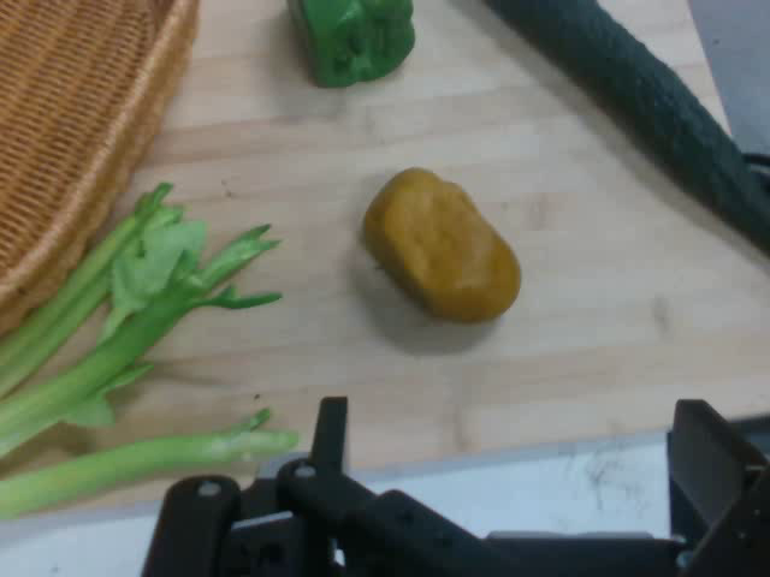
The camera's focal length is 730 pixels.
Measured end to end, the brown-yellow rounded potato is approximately 9 centimeters.
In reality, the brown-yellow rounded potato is 6 centimeters wide.
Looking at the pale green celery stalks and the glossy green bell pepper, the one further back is the glossy green bell pepper.
